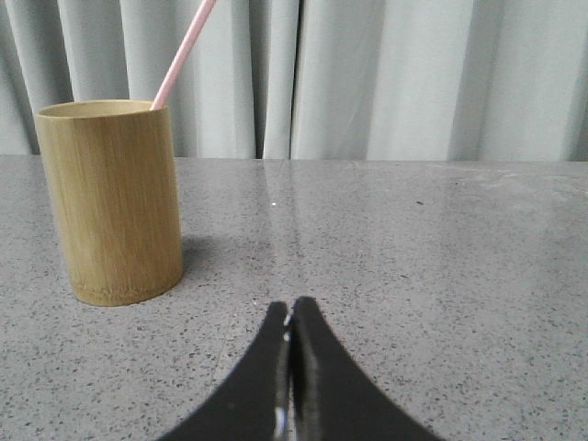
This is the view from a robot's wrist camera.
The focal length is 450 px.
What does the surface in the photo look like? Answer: It is a grey, speckled surface that looks like stone.
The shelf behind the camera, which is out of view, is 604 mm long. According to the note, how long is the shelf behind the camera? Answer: The shelf is 604 mm long.
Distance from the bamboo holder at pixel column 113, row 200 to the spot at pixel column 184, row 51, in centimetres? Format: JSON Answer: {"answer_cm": 10.9}
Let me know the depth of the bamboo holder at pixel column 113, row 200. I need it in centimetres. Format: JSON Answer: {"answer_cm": 28.2}
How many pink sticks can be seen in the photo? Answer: One pink stick
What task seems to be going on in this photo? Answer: Possibly putting a stick into a container or taking it out
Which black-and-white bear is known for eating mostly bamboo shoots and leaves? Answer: The giant panda
